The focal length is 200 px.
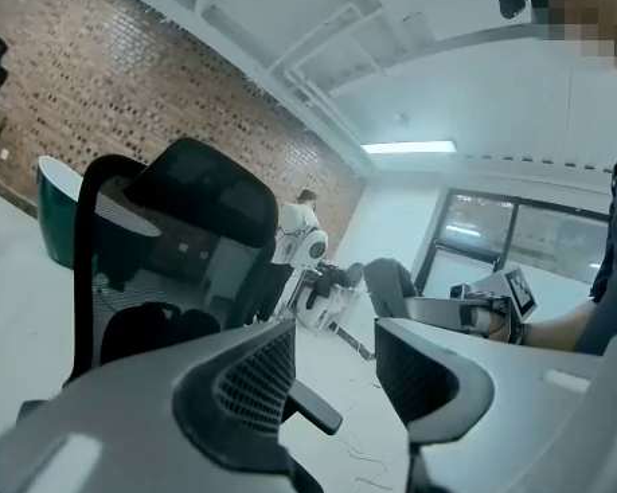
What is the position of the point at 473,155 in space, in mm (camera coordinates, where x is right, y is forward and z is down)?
(2123, 1942, -1159)

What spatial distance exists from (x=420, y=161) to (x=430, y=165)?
0.190m

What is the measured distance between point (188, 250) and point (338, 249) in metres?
3.143

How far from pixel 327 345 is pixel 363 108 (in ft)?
10.271

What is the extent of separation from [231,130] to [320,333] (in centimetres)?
288.2

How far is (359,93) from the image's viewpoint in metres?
1.960

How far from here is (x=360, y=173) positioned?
3.271 m

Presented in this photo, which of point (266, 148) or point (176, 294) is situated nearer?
point (176, 294)

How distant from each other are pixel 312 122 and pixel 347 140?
25.91 inches

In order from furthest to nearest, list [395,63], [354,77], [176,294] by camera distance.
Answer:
1. [354,77]
2. [395,63]
3. [176,294]

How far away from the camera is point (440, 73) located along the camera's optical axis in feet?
3.931

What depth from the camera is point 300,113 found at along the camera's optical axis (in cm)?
232.8

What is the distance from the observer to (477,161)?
195.9 centimetres

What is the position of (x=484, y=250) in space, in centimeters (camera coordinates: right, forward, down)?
(221.6, 202.3, 10.7)

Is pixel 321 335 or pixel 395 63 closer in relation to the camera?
pixel 395 63

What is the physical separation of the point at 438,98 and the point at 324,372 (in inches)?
121.82

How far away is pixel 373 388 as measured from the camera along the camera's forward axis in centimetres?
189.6

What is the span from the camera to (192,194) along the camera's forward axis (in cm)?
42.6

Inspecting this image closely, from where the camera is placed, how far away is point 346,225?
137.34 inches

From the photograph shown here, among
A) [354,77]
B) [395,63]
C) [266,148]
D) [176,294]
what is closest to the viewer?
[176,294]

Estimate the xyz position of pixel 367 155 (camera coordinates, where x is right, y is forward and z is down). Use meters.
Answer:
(0.939, 2.986, -1.485)

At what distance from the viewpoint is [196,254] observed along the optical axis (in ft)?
1.636

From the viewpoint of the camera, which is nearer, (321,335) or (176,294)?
(176,294)
